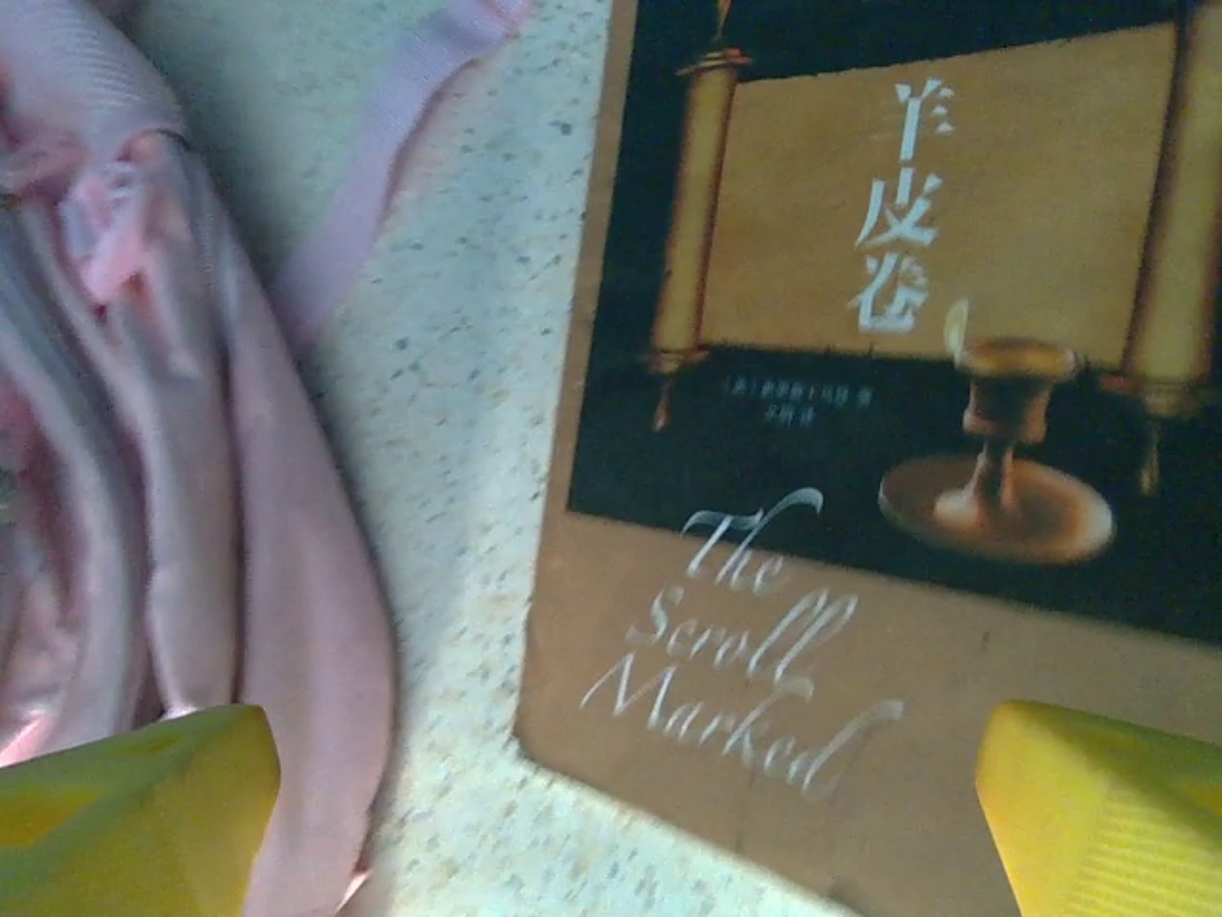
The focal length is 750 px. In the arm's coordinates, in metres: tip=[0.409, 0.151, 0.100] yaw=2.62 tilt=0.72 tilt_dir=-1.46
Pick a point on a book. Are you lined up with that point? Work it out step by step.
Book: at (860, 440)
Where the gripper would land if it went straight down: (778, 663)
Error right in the image ≈ 0.018 m
Error up in the image ≈ 0.045 m
Image right, in the arm's axes = (cos(yaw), sin(yaw)) = (cos(2.62), sin(2.62)) = (-0.867, 0.498)
Image up, in the arm's axes = (-sin(yaw), cos(yaw)) = (-0.498, -0.867)
Move = error right × image right + error up × image up = 0.018 × (-0.867, 0.498) + 0.045 × (-0.498, -0.867) = (-0.038, -0.030) m
Target = tip + move = (0.409, 0.151) + (-0.038, -0.030) = (0.371, 0.121) m
Length of the move = √((-0.038)² + (-0.030)²) = 0.048 m
Lined up (within 0.02 m)? 0.048 ≥ 0.02, so no
